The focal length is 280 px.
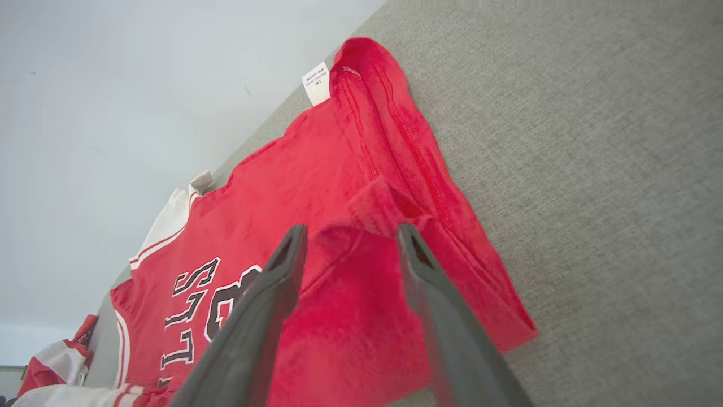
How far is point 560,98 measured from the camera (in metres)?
0.130

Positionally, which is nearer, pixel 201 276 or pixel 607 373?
pixel 607 373

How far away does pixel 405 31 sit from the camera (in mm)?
229

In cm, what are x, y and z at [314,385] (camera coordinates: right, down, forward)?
(-2.5, 8.8, 15.0)

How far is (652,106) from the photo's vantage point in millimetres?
107

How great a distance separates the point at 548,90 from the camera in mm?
134

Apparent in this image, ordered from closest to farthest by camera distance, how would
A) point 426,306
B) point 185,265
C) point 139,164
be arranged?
point 426,306 → point 185,265 → point 139,164

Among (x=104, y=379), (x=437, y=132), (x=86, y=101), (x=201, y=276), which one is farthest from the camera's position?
(x=86, y=101)

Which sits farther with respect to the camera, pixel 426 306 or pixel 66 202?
pixel 66 202

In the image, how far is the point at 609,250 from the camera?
10.1 centimetres

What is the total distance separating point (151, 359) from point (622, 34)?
413 millimetres

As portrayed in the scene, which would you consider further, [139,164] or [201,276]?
[139,164]

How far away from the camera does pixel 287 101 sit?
0.331m

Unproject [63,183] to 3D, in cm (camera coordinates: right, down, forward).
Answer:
(-58.9, -8.1, 52.3)

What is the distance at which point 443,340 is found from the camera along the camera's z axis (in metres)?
0.068

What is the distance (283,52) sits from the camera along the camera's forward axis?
0.442m

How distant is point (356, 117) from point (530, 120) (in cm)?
10.9

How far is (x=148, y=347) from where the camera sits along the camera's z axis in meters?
0.266

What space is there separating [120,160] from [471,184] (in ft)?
2.125

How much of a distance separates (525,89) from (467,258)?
3.77 inches

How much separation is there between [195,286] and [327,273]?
173 mm

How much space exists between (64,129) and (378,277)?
635 millimetres

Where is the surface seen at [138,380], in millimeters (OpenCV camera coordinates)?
(-213, 149, 255)
